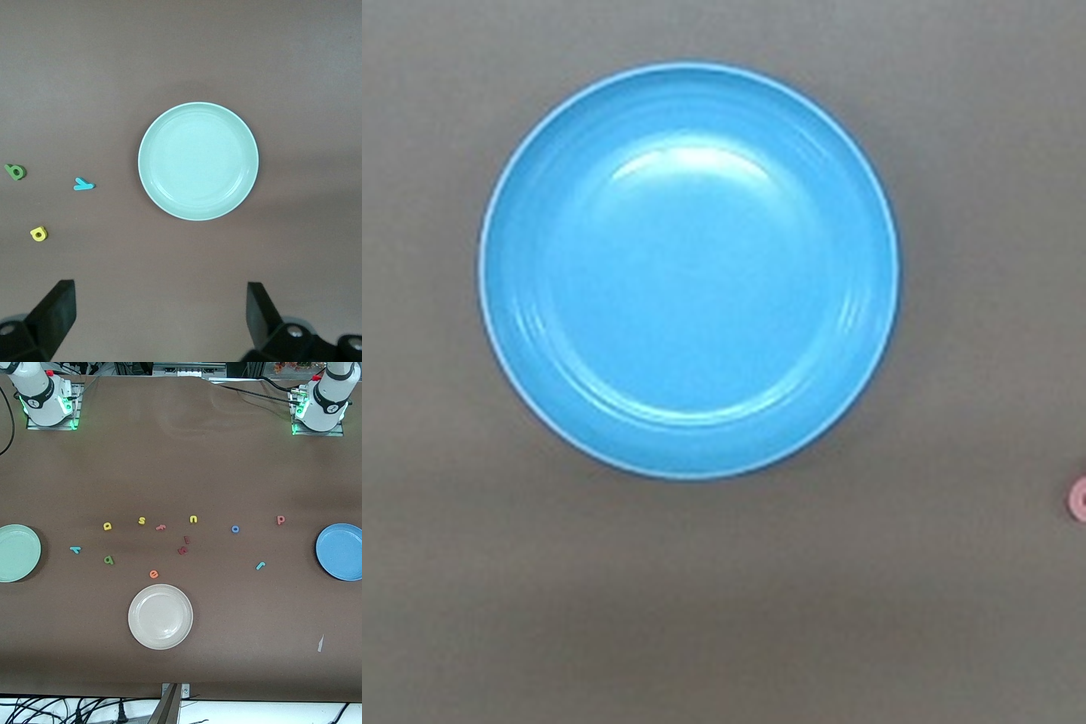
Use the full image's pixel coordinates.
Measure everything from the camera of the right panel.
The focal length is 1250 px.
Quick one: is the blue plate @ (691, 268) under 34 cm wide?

Yes.

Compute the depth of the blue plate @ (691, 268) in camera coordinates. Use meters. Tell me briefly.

The distance between the lens and the blue plate @ (691, 268) is 0.61 m.

